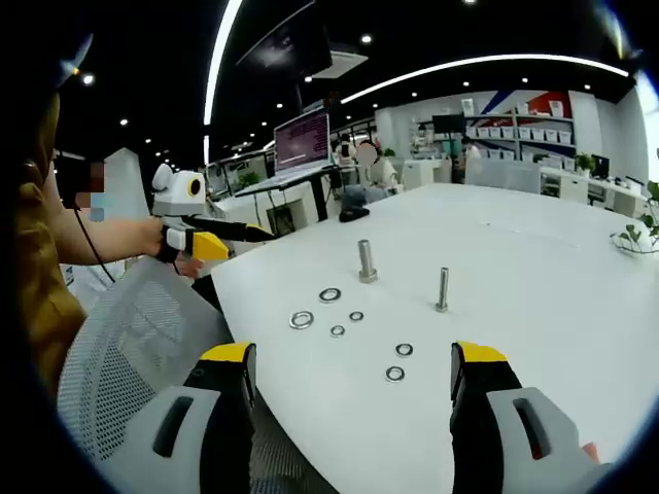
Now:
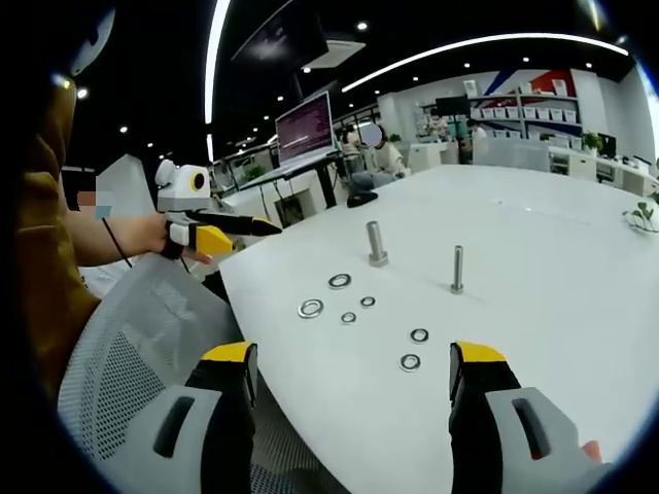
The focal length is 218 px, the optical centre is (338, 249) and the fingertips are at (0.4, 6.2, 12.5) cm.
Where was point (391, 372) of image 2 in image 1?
[377, 384]
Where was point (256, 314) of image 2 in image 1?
[248, 322]
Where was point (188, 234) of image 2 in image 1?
[185, 239]
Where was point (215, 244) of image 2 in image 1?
[211, 250]
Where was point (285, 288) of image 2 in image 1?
[276, 299]
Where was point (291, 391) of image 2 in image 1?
[283, 399]
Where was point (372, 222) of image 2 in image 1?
[363, 241]
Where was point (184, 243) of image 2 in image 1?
[181, 248]
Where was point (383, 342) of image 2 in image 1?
[370, 355]
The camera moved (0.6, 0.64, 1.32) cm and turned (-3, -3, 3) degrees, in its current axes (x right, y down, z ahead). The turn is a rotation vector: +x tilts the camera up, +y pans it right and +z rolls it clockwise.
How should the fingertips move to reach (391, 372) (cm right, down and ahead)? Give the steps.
Match in image 1: (377, 384)
Lens distortion: too large to triangulate
Depth ≈ 16.7 cm
Right of the camera ≈ 4.7 cm
Down from the camera ≈ 11.0 cm
Offset = (right, down, depth) − fingertips = (4.7, 11.0, 16.7) − (0.4, 6.2, 12.5) = (4.3, 4.8, 4.2) cm
Is that point where the fingertips would close? no
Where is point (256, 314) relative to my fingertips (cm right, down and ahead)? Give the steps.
Match in image 1: (248, 322)
Lens distortion: too large to triangulate
Depth ≈ 29.1 cm
Right of the camera ≈ -11.9 cm
Down from the camera ≈ 9.5 cm
Offset = (right, down, depth) − fingertips = (-11.9, 9.5, 29.1) − (0.4, 6.2, 12.5) = (-12.3, 3.3, 16.6) cm
Is that point where the fingertips would close? no
